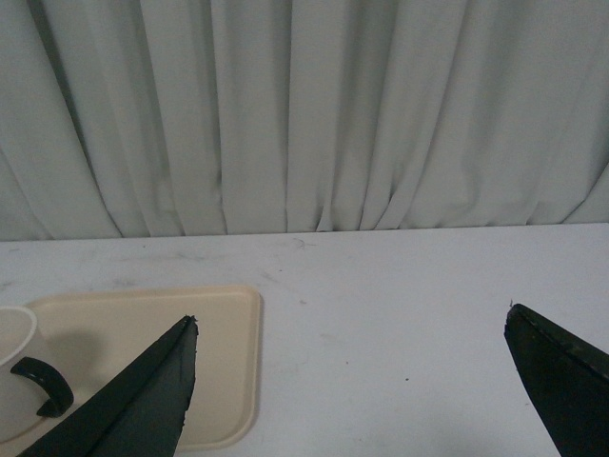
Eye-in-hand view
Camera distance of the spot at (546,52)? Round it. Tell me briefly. It's roughly 0.48 m from the lens.
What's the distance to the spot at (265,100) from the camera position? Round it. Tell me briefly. 0.50 m.
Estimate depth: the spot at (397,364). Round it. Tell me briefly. Close to 0.42 m.
